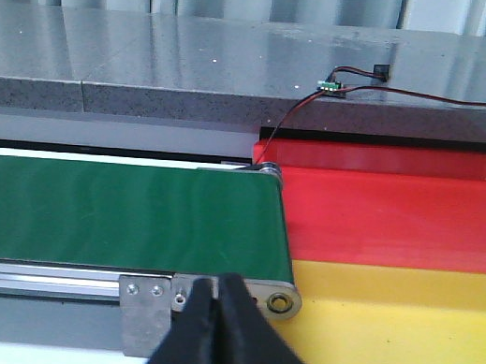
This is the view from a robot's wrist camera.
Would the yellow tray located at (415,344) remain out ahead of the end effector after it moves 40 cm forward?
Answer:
no
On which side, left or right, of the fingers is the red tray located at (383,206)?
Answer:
right
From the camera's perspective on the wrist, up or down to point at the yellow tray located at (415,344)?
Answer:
down
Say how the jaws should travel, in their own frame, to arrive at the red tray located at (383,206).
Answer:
right by 18.2 cm, down by 12.9 cm, forward by 37.5 cm
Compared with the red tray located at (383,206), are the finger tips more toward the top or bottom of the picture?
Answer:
bottom
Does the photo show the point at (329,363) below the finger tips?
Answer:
yes
